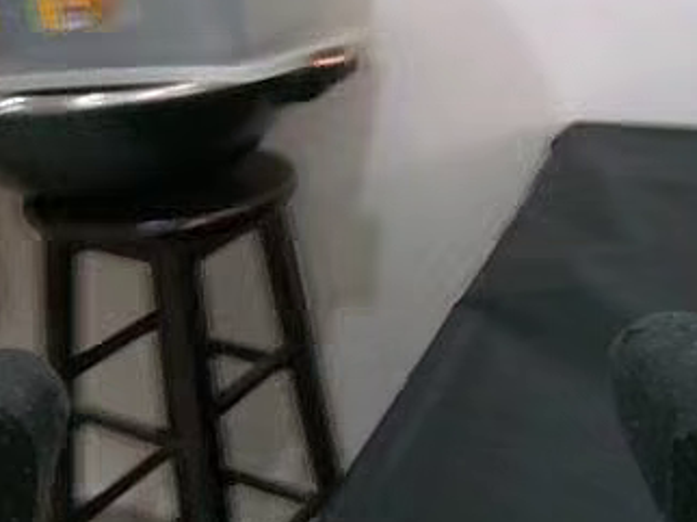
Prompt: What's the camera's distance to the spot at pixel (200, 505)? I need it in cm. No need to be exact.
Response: Roughly 75 cm.

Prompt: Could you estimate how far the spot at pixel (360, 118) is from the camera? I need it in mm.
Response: Roughly 796 mm.

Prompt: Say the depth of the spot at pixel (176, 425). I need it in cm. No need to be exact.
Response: Roughly 73 cm.

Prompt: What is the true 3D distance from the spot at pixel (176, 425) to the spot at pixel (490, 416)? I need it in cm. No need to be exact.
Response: Roughly 42 cm.

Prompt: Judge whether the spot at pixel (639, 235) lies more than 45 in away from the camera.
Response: No.

